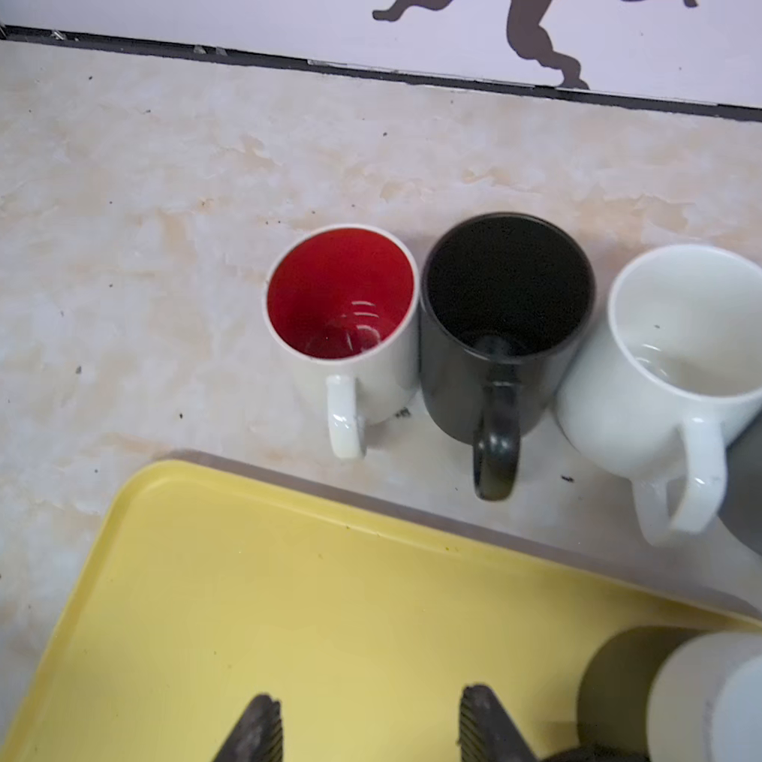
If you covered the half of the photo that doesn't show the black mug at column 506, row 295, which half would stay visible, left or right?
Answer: Right
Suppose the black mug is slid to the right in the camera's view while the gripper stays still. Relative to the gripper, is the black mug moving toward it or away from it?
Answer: Away from it
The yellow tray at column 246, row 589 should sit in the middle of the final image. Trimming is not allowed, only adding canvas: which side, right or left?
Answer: Left
